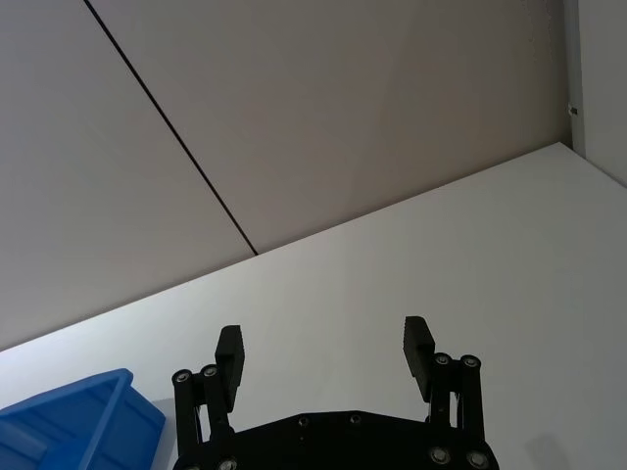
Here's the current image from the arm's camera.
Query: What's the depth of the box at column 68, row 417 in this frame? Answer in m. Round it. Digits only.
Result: 0.40
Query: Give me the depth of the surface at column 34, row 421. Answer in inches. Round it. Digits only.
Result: 16
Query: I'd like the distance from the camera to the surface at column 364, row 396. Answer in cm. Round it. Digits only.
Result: 32
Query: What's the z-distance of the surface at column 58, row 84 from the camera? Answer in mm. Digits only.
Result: 425
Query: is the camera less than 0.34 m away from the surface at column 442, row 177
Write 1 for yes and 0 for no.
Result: 0
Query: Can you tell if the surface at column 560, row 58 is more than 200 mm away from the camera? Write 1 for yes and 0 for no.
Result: 1
